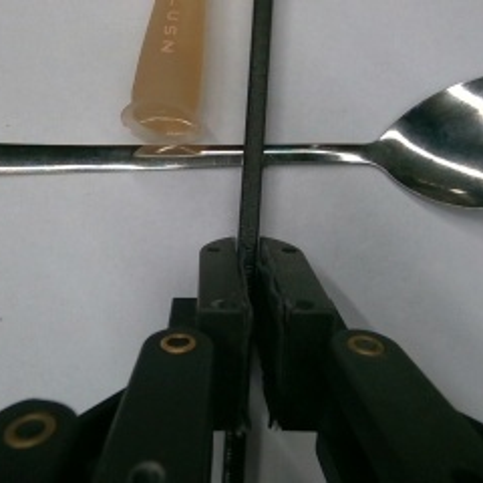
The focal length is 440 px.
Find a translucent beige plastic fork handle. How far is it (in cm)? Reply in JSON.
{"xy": [159, 115], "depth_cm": 11.0}
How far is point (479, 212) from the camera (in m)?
0.115
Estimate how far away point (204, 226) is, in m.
0.115
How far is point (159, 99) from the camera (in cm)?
11.0
